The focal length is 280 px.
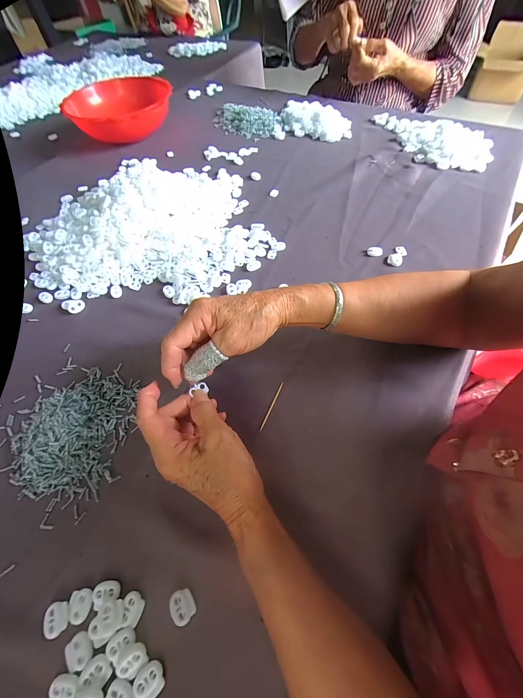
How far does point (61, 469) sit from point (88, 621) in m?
0.131

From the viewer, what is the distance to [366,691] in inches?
6.49

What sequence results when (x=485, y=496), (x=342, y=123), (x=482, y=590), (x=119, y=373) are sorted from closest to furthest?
(x=485, y=496)
(x=482, y=590)
(x=119, y=373)
(x=342, y=123)

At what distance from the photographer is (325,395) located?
31.7cm

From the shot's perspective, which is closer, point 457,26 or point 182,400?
point 182,400

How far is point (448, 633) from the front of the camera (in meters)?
0.248

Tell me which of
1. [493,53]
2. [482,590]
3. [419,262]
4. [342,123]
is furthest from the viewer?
[493,53]

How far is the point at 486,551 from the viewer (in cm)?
16.7

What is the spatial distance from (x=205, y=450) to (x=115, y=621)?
152 mm

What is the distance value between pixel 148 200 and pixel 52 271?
0.620 ft

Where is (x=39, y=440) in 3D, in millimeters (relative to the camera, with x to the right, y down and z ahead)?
(-225, 93, 281)

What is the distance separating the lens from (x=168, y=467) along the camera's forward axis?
22.2cm

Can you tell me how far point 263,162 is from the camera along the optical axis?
57.1cm

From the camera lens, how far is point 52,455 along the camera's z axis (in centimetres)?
28.5

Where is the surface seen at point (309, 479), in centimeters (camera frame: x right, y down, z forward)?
(4.8, 13.0, 27.6)

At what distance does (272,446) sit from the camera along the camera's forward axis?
0.293 m

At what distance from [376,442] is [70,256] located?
50.0cm

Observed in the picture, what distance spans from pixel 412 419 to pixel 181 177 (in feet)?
1.926

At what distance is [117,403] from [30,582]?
16.7 cm

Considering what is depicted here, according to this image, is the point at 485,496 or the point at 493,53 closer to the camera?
the point at 485,496

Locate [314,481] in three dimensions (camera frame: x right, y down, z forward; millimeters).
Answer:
(52, 132, 275)

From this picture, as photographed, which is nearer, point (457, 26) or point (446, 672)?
point (446, 672)

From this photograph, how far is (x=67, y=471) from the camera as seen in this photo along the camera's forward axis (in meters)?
0.284
